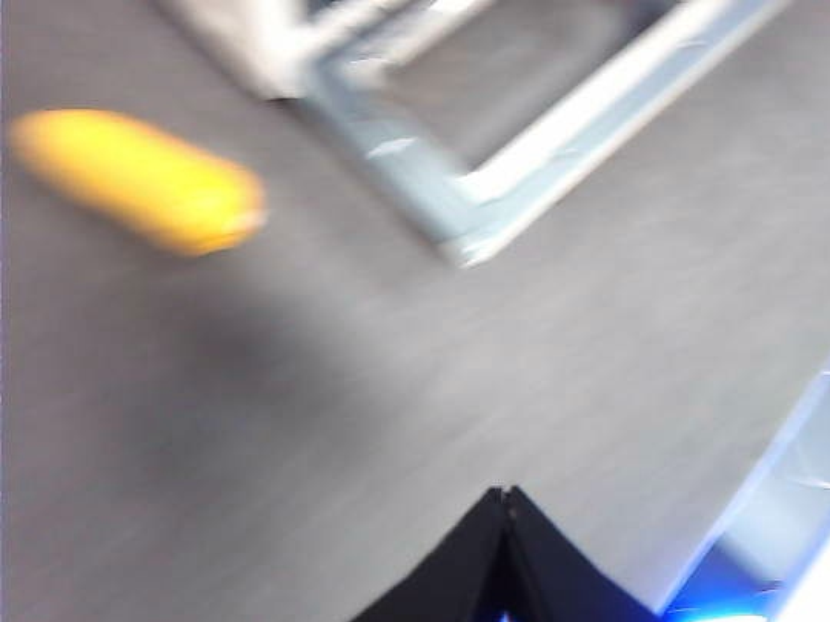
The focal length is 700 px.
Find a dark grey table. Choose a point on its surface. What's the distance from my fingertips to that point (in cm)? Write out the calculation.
Where the fingertips would meet: at (509, 537), depth ~ 12.3 cm
Dark grey table: at (309, 416), depth ~ 38.4 cm
Forward = object depth - fingertip depth = 38.4 - 12.3 = 26.1 cm
Right of the fingertips ~ -10.7 cm
Down from the fingertips ~ -0.4 cm
Total distance = sqrt(forward**2 + right**2 + down**2) = sqrt(26.1**2 + (-10.7)**2 + (-0.4)**2) = 28.2 cm
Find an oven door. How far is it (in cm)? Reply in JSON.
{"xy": [463, 231], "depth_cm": 38.1}
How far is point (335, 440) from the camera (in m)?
0.382
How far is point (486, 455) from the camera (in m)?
0.392
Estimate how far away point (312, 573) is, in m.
0.360
